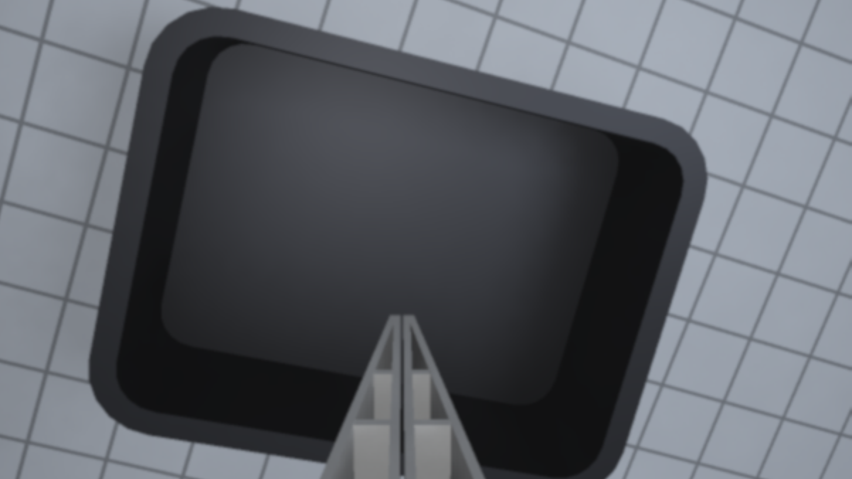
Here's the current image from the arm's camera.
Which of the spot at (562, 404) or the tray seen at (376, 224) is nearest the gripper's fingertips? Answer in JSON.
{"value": "tray seen at (376, 224)"}
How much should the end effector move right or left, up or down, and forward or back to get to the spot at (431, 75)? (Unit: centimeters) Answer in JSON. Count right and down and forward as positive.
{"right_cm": 0.8, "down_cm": -6.7, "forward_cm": 3.3}
